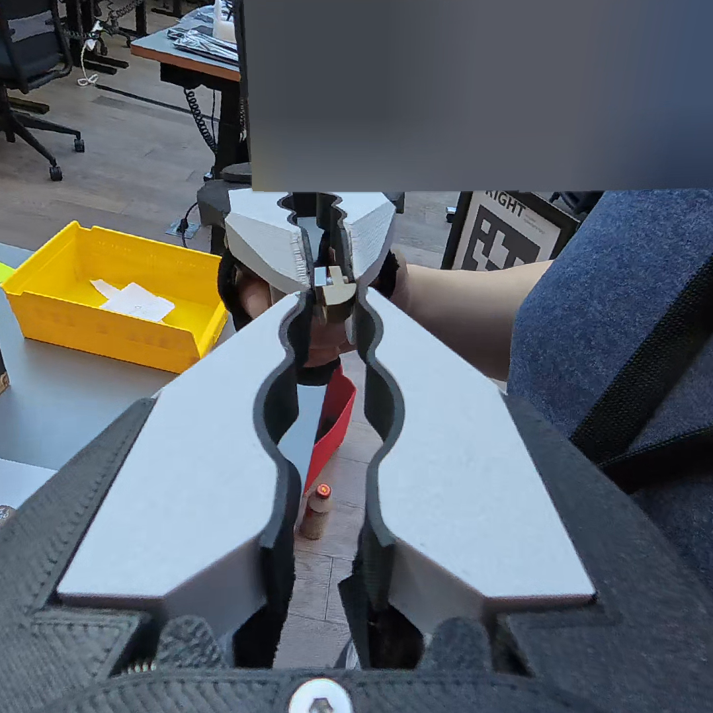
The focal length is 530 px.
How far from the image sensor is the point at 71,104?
327.0cm

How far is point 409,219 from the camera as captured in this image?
3.10m

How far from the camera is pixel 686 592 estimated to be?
0.218 feet

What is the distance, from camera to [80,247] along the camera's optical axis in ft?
2.98

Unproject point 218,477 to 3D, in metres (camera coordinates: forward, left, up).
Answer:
(0.080, 0.021, -0.018)

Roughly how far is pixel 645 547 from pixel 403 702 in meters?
0.04

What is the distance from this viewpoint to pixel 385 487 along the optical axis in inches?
3.11

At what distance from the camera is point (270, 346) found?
108 mm

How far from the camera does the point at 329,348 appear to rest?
0.889ft

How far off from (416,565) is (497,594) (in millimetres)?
10

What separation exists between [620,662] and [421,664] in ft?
0.07

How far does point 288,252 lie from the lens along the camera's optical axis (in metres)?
0.17

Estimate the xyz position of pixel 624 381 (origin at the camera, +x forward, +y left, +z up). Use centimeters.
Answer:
(18.9, -9.3, -0.8)

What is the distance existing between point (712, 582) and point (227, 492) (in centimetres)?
14.7

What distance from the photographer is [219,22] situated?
187.8 cm

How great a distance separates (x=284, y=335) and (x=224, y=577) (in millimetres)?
56

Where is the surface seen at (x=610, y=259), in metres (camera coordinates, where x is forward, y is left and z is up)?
(0.230, -0.107, 0.042)
